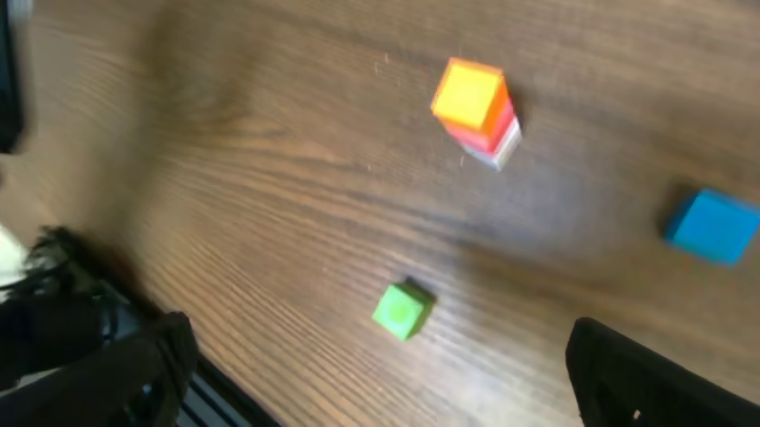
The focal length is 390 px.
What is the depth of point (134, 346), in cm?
7.9
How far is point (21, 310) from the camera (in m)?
0.285
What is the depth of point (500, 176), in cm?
24.7
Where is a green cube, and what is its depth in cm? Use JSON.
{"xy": [401, 310], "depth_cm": 23.6}
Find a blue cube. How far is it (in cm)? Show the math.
Location: (710, 225)
Opposite edges: (701, 255), (726, 196)
Size in pixels = √((726 - 701)² + (255 - 196)²) = 64 px
True size ≈ 3.0 cm
Distance from the camera = focal length · true size / size in pixels = 390 · 3.0 / 64 = 18.3 cm
